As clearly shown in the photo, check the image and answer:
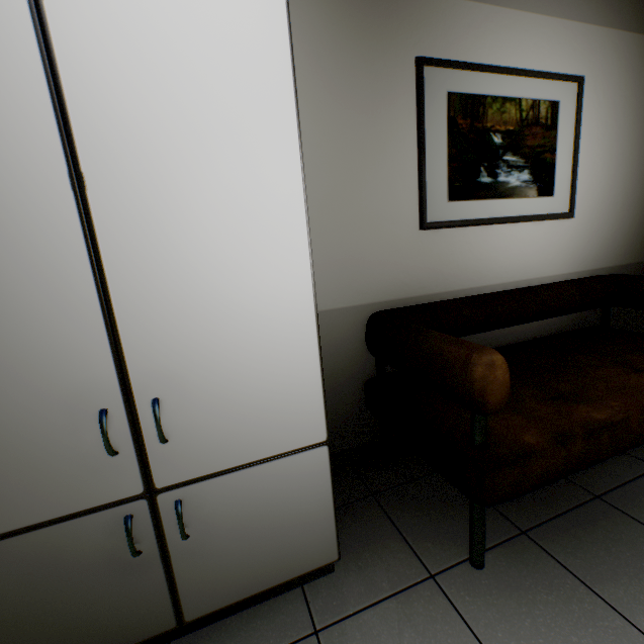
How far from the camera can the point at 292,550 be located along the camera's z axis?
122 cm

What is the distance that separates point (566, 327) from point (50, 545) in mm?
3196

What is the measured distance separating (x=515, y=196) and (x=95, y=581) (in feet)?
9.16

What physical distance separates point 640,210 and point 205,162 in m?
3.36

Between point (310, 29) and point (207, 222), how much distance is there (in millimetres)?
1302

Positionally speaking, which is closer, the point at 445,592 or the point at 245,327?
the point at 245,327

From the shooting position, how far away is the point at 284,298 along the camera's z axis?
1.05 m

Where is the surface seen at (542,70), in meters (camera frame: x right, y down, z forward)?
(1.39, -1.59, 2.04)

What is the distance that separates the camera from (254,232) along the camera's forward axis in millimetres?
981

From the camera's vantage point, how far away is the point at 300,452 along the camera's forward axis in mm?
1163

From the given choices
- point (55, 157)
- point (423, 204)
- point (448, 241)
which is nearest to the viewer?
point (55, 157)

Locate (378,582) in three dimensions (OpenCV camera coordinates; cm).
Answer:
(23, 106, 131)

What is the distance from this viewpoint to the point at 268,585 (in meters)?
1.21

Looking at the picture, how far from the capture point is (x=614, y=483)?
1703 millimetres

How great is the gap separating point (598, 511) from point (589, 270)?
1.79 meters

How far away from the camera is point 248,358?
1041 mm

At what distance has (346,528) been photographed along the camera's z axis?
62.2 inches

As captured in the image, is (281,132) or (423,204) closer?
(281,132)

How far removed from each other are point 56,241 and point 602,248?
334 cm

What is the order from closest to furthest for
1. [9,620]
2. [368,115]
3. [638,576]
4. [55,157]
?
[55,157], [9,620], [638,576], [368,115]

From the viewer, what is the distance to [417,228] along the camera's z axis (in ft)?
6.34

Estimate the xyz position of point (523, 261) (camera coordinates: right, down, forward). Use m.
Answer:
(1.40, -0.42, 2.26)

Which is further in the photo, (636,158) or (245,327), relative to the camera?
(636,158)
